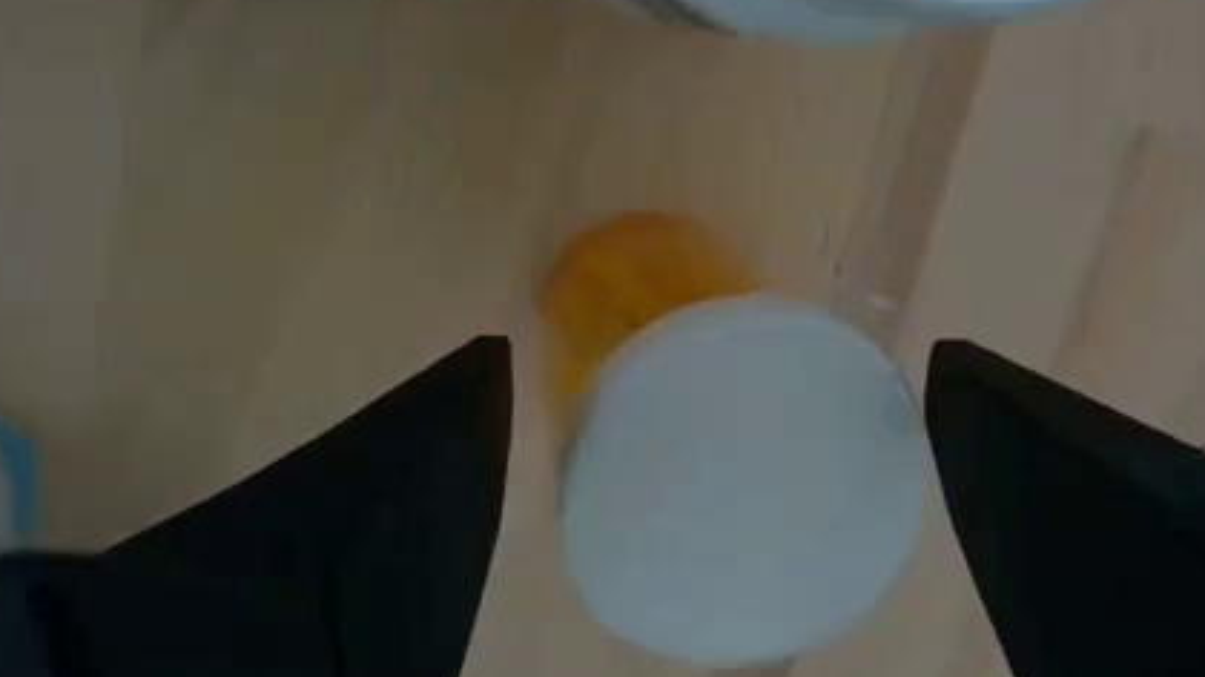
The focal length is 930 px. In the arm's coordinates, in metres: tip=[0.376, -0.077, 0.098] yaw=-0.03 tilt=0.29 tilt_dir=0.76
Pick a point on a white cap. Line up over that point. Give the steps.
White cap: pixel (741, 477)
Spot straight below the gripper: (738, 391)
Error right in the image ≈ -0.002 m
Error up in the image ≈ -0.007 m
Image right, in the arm's axes = (cos(yaw), sin(yaw)) = (cos(-0.03), sin(-0.03)) = (1.000, -0.030)
Image up, in the arm's axes = (-sin(yaw), cos(yaw)) = (0.030, 1.000)
Move = error right × image right + error up × image up = -0.002 × (1.000, -0.030) + (-0.007) × (0.030, 1.000) = (-0.002, -0.007) m
Target = tip + move = (0.376, -0.077) + (-0.002, -0.007) = (0.374, -0.084) m
Distance to move = √((-0.002)² + (-0.007)²) = 0.007 m
Lined up before the move (within 0.02 m)? 0.007 < 0.02, so yes
